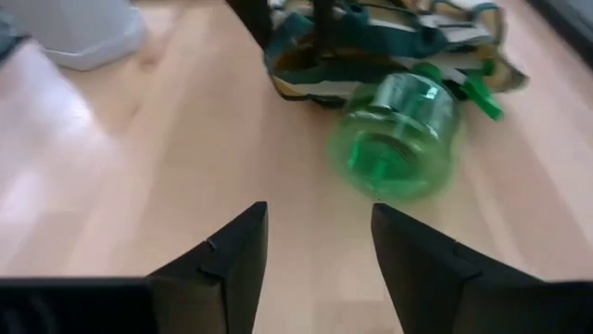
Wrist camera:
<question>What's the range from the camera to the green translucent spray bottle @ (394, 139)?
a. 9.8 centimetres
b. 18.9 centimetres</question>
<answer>b</answer>
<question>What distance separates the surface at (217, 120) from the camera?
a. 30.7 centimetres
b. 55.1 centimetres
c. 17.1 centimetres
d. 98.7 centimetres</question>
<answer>a</answer>
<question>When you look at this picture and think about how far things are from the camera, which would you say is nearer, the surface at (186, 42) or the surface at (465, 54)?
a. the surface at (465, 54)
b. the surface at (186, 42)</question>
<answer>a</answer>
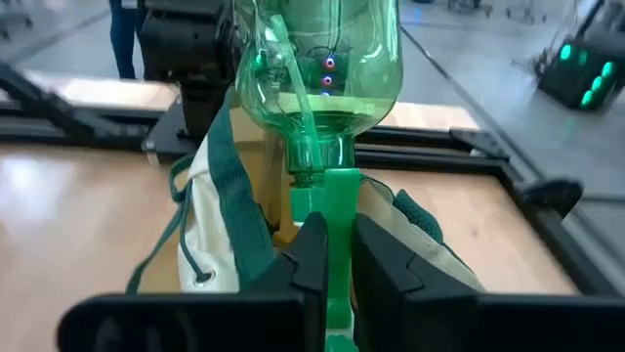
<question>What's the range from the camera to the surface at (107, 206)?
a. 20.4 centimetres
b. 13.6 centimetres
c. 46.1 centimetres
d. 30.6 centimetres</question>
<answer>d</answer>
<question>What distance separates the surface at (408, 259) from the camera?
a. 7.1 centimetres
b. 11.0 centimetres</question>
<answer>a</answer>
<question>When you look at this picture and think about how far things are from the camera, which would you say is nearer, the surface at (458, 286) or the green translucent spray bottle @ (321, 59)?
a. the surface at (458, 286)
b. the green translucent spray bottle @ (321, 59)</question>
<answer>a</answer>
